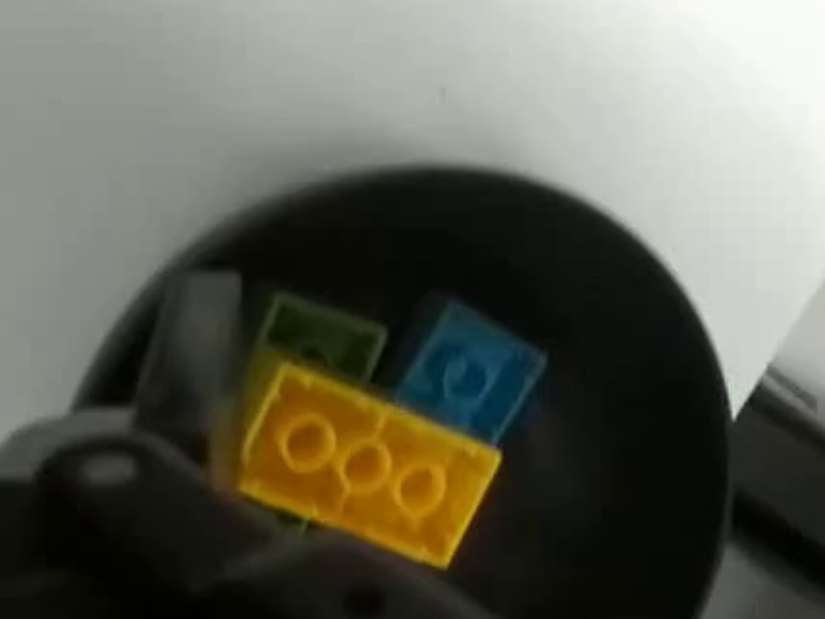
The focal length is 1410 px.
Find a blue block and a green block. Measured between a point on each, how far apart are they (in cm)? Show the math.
Blue block: at (471, 373), depth ≈ 36.6 cm
Green block: at (320, 338), depth ≈ 34.6 cm
Gap in the image plane ≈ 4.0 cm
Depth gap = 36.6 − 34.6 = 2.0 cm
Straight-line distance = √(gap in the image plane² + depth gap²) = √(4.0² + 2.0²) = 4.5 cm
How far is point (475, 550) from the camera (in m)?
0.40
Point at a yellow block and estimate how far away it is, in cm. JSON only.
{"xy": [372, 471], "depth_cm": 33.5}
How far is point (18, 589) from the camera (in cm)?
11.0
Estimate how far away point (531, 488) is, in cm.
39.3
